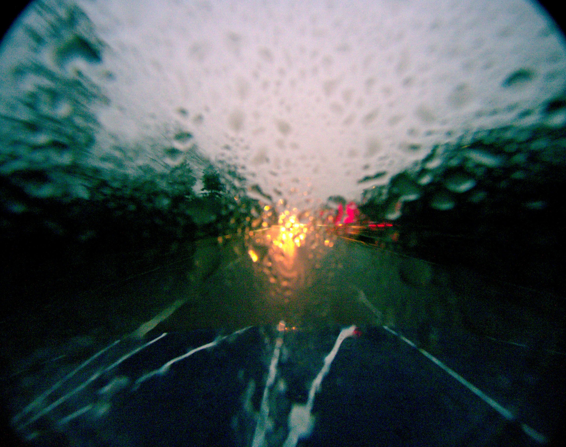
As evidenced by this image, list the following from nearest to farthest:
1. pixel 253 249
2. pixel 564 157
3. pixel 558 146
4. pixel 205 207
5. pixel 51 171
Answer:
pixel 51 171
pixel 253 249
pixel 564 157
pixel 558 146
pixel 205 207

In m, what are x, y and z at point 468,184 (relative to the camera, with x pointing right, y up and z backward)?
(27.29, 6.03, -29.43)

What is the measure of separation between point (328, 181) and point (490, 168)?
2885cm

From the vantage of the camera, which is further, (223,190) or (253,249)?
(223,190)

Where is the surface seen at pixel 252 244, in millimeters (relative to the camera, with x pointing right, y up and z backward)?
(-2776, -1638, -17418)

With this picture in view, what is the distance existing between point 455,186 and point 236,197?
157 feet

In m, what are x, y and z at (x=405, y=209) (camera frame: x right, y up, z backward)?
(25.48, 3.47, -41.78)

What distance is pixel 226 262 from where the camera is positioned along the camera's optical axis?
359 inches

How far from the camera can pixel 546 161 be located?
1763 centimetres

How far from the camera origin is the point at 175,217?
31059mm

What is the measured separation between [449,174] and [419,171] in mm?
5876

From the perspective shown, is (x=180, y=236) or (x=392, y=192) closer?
(x=180, y=236)

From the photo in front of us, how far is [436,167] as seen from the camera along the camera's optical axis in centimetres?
3847

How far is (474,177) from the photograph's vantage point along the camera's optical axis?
86.4 ft

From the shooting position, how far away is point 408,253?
9470mm

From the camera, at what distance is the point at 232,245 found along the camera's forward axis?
685 inches

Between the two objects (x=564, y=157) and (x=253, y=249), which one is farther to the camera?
(x=564, y=157)

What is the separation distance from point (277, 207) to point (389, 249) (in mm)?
9748

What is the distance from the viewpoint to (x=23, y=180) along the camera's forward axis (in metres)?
7.57

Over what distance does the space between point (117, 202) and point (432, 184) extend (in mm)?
58253

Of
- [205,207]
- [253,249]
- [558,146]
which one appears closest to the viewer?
[253,249]

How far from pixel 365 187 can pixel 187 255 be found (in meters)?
17.6

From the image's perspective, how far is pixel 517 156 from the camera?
73.5 feet
